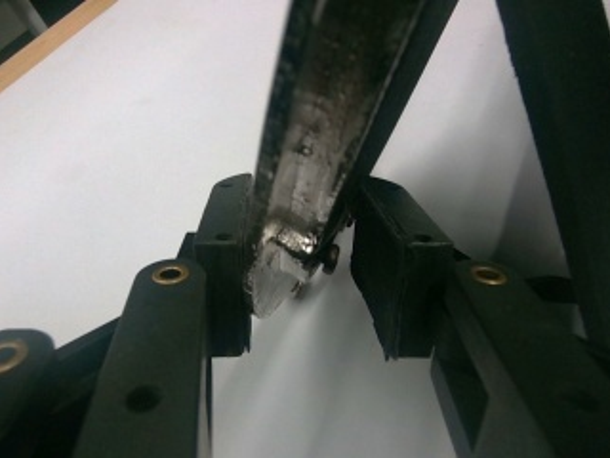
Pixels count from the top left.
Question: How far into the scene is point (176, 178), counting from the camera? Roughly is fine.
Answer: Around 21 centimetres

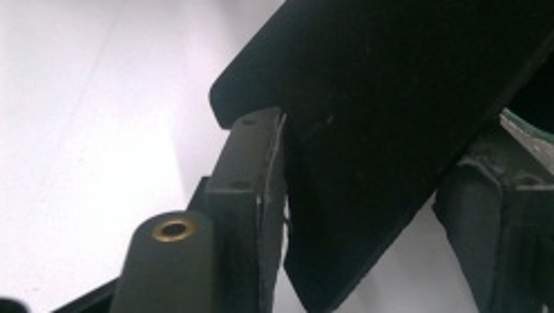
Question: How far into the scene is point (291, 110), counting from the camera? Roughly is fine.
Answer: Around 10 centimetres

